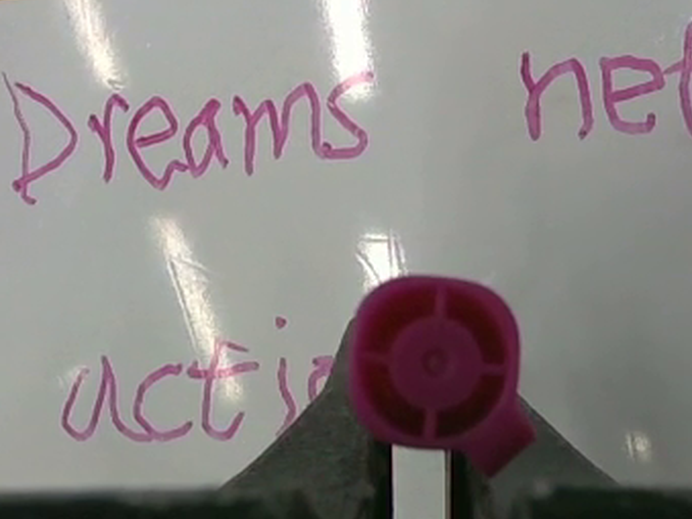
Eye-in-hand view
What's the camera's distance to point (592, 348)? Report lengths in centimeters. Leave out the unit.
19.9
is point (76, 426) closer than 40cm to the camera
Yep.
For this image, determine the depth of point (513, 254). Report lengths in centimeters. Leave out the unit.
20.3
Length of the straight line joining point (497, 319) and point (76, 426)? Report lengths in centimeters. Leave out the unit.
22.3
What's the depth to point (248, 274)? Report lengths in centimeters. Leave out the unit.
23.3
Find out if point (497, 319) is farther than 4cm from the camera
Yep.
